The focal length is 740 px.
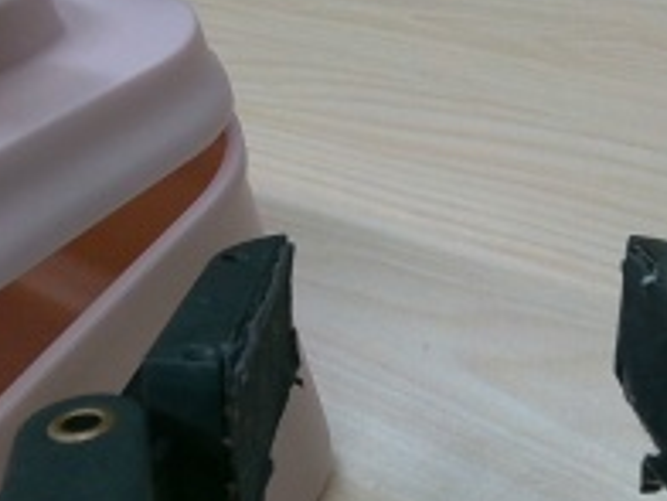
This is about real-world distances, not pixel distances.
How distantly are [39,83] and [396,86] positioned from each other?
0.821 feet

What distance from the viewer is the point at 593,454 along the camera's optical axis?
21.6 centimetres

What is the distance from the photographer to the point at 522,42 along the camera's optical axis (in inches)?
14.34

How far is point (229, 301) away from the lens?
8.3 cm

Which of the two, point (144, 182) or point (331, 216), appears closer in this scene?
point (144, 182)

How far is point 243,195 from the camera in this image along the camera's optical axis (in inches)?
5.39

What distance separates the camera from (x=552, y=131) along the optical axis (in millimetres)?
316

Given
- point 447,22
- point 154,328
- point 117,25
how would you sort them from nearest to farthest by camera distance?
point 154,328
point 117,25
point 447,22

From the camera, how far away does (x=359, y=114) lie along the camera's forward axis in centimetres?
34.7

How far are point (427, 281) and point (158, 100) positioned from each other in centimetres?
16.4

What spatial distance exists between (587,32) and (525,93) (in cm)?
5.9

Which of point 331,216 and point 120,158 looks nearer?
point 120,158

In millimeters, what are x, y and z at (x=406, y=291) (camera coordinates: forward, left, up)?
(271, -27, -15)

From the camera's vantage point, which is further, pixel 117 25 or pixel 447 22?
pixel 447 22

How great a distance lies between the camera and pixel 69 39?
0.134 metres

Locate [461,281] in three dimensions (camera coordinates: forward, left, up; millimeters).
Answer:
(269, -47, -11)

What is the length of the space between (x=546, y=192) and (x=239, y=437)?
0.793 ft

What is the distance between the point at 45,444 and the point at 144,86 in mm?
73

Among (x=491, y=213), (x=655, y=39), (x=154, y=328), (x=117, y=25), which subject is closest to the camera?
(x=154, y=328)

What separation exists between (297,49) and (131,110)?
28.2 cm

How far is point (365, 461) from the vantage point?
22.9 centimetres

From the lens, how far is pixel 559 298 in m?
0.257

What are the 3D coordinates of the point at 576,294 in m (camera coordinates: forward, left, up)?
(0.256, -0.086, -0.016)
